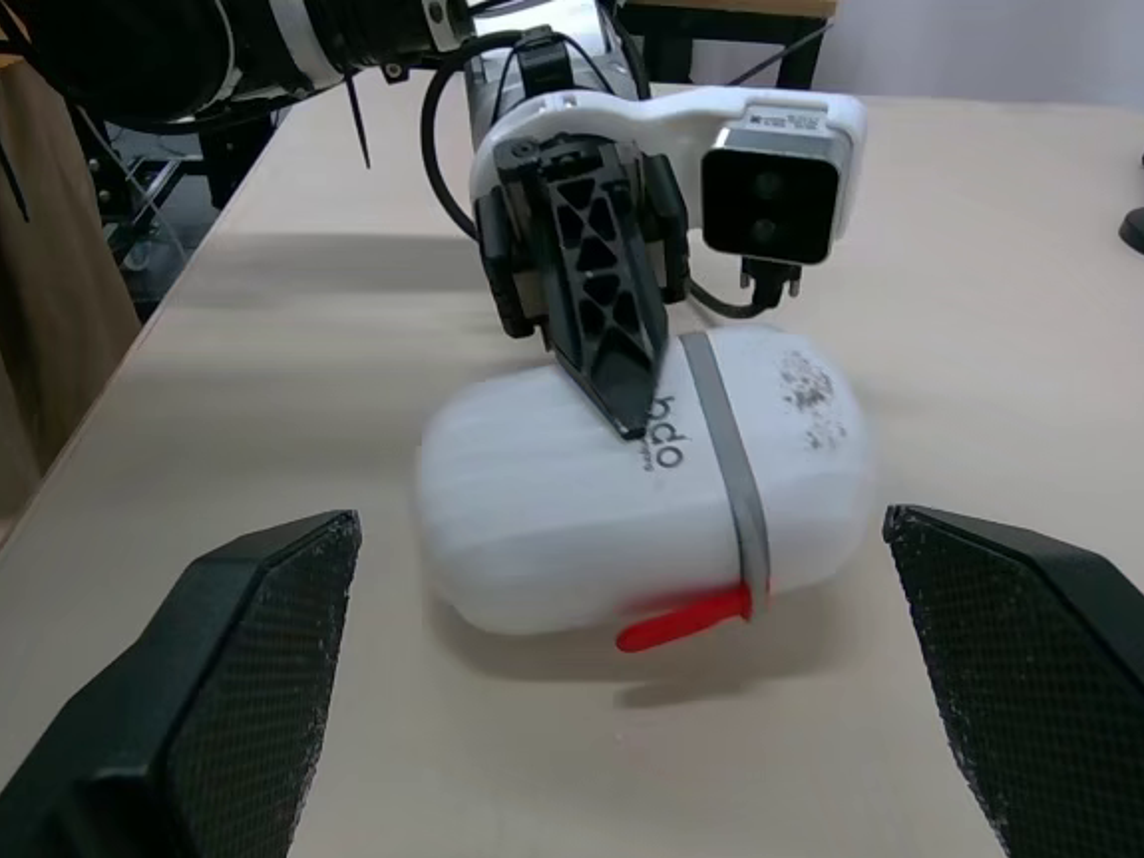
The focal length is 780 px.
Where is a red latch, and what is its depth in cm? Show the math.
Pixel: (679, 624)
Opposite edges: (620, 639), (749, 600)
Span in pixels = √((749 - 620)² + (639 - 600)²) = 135 px
Actual span ≈ 2.9 cm
Distance from the camera = focal length · actual span / span in pixels = 780 · 2.9 / 135 = 16.8 cm
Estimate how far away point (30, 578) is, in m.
0.19
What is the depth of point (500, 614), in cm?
17.1
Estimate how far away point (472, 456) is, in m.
0.17
